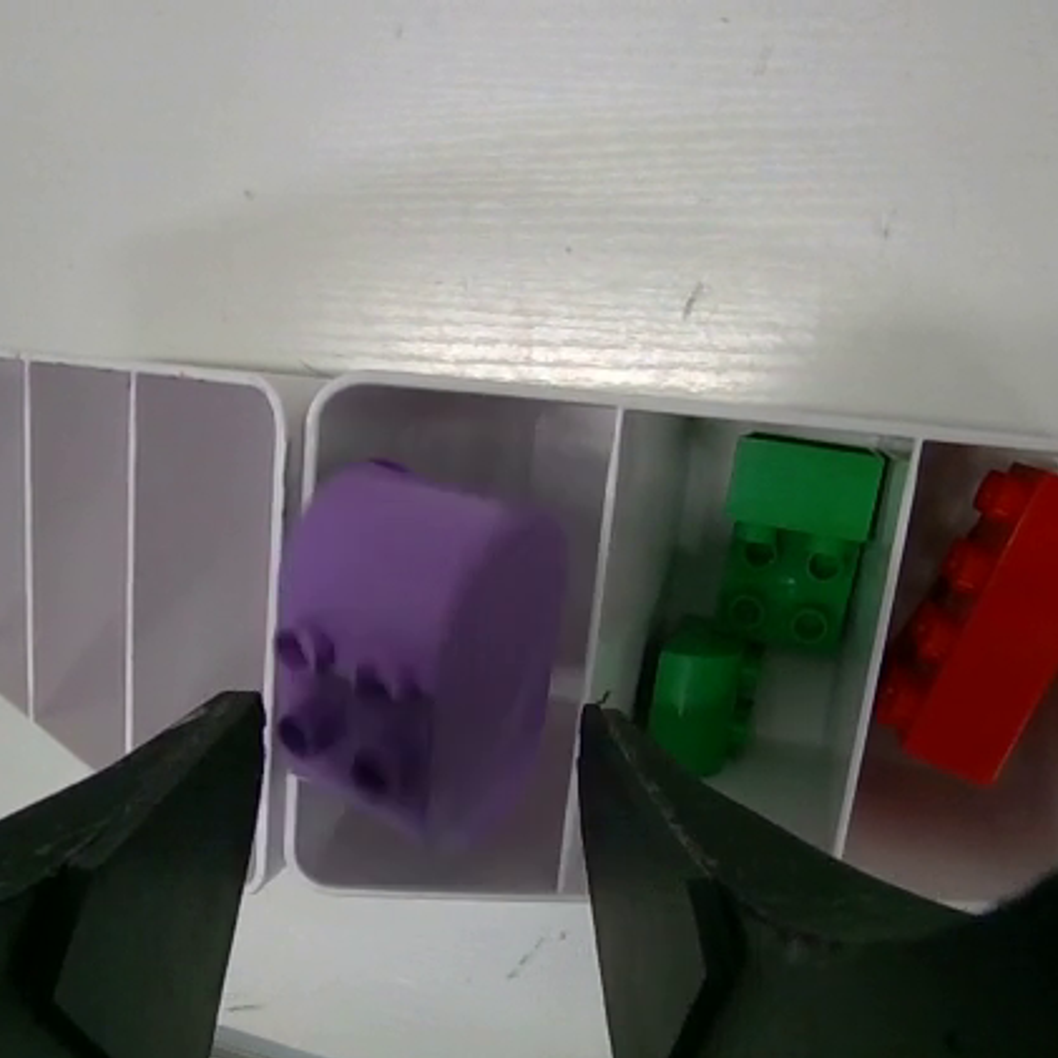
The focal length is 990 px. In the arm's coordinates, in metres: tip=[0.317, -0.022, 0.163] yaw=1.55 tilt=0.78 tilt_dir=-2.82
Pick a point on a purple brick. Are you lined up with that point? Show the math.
Purple brick: pixel (418, 649)
Spot straight below the gripper: (414, 722)
Gap right in the image: about 0.006 m
Gap up in the image: about 0.014 m
Image right, in the arm's axes = (cos(yaw), sin(yaw)) = (cos(1.55), sin(1.55)) = (0.021, 1.000)
Image up, in the arm's axes = (-sin(yaw), cos(yaw)) = (-1.000, 0.021)
Move = gap right * image right + gap up * image up = 0.006 * (0.021, 1.000) + 0.014 * (-1.000, 0.021) = (-0.014, 0.006) m
Goal = tip + move = (0.317, -0.022) + (-0.014, 0.006) = (0.303, -0.016) m
Length of the move = sqrt((-0.014)^2 + 0.006^2) = 0.015 m
Lined up (within 0.02 m)? 0.015 < 0.02, so yes
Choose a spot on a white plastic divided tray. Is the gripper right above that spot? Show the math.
White plastic divided tray: pixel (456, 400)
Spot straight below the gripper: (414, 722)
Gap right in the image: about -0.004 m
Gap up in the image: about 0.050 m
Image right, in the arm's axes = (cos(yaw), sin(yaw)) = (cos(1.55), sin(1.55)) = (0.021, 1.000)
Image up, in the arm's axes = (-sin(yaw), cos(yaw)) = (-1.000, 0.021)
Move = gap right * image right + gap up * image up = -0.004 * (0.021, 1.000) + 0.050 * (-1.000, 0.021) = (-0.050, -0.003) m
Goal = tip + move = (0.317, -0.022) + (-0.050, -0.003) = (0.267, -0.025) m
Length of the move = sqrt((-0.050)^2 + (-0.003)^2) = 0.050 m
Lined up (within 0.02 m)? 0.050 >= 0.02, so no
